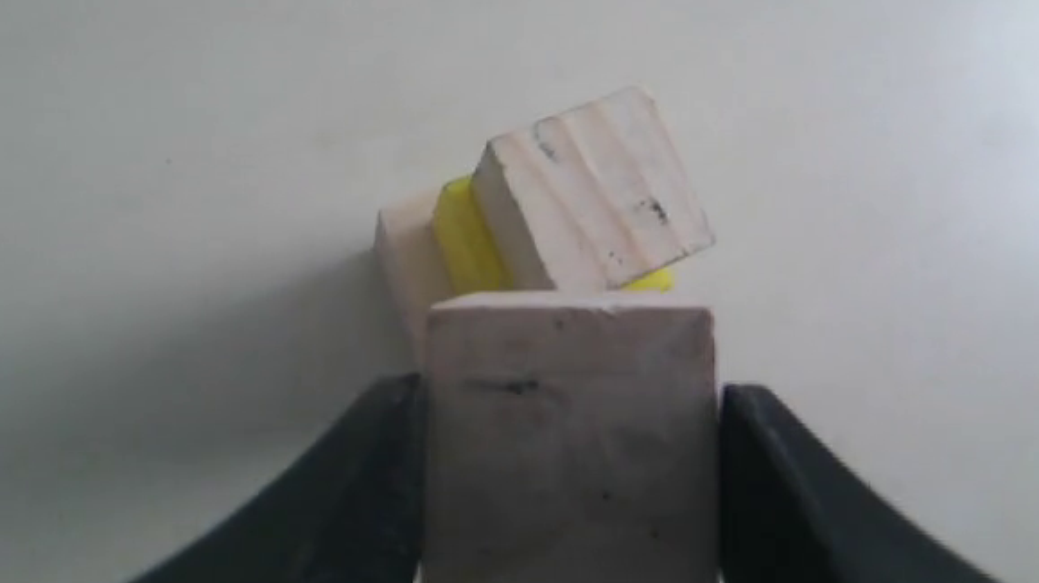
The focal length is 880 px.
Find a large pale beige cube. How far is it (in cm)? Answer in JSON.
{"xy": [571, 443], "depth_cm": 9.8}
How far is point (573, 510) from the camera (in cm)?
10.0
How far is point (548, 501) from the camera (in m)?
0.085
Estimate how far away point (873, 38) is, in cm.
49.9
